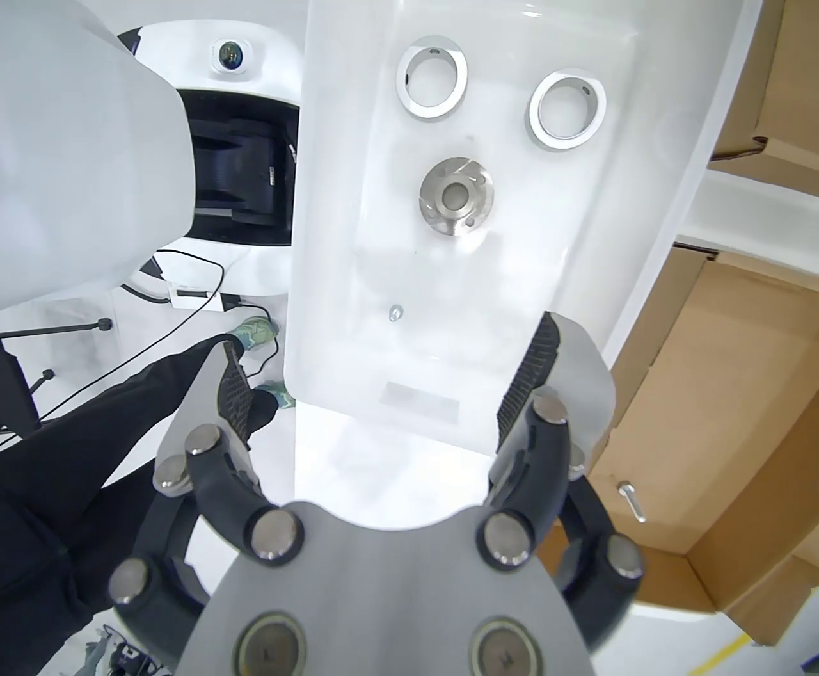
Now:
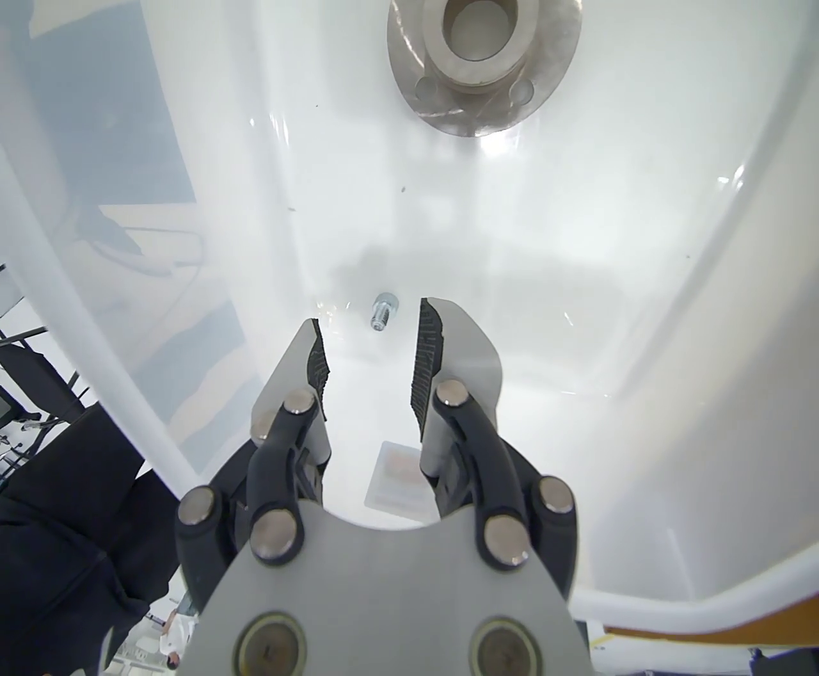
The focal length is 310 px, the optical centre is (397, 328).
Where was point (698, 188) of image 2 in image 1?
[548, 268]
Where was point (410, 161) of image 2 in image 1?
[421, 241]
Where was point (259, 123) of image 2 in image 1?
[351, 213]
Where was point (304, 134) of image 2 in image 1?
[372, 221]
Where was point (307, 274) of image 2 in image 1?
[353, 291]
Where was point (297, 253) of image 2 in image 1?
[351, 278]
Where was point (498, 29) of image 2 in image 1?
[462, 200]
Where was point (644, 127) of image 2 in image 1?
[522, 240]
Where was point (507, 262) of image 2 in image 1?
[463, 295]
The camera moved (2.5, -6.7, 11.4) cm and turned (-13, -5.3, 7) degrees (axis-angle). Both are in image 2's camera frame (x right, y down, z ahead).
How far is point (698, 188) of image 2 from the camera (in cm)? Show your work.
Match in image 1: (548, 268)
Lens distortion: too large to triangulate
Estimated depth ~ 10.2 cm
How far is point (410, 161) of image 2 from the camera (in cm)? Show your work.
Match in image 1: (421, 241)
Lens distortion: small
Without the rotation = (421, 241) rotated by (13, 5.3, -7) degrees = (437, 153)
Disparity in x = 437 - 410 = 27 px
Pixels from centre = 437 - 397 = 40 px
Depth = (focal length * move right - pixels from centre * move ahead) / disparity = (310 * 2.5 - 40 * 11.4) / 27 = (775 - 456) / 27 = 319 / 27 = 11.8 cm
